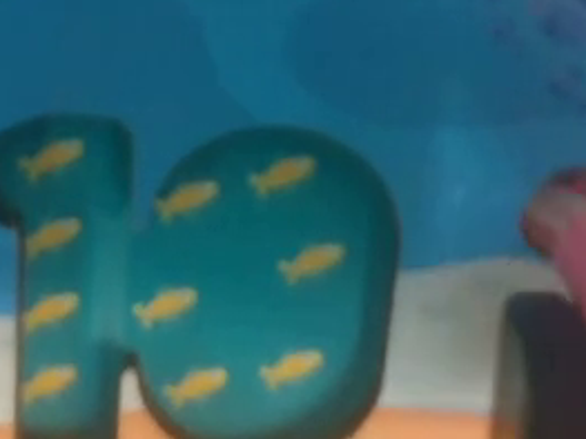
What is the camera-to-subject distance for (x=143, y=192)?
136mm

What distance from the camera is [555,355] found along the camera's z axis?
0.11 meters

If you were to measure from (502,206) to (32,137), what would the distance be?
0.05 meters

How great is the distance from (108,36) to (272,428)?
4.7cm

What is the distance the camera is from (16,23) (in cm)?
12.8

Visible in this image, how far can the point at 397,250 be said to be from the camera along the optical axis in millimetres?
140

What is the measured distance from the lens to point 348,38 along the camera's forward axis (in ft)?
0.43

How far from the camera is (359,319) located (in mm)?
143

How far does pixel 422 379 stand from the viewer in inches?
5.73

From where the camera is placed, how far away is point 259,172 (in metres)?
0.14

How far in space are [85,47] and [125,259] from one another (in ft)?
0.07

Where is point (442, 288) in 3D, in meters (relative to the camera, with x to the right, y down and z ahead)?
(0.016, 0.007, 0.142)

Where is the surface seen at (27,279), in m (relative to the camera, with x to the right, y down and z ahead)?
(-0.027, 0.006, 0.139)

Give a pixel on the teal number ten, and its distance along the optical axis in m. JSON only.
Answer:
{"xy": [194, 290], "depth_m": 0.141}
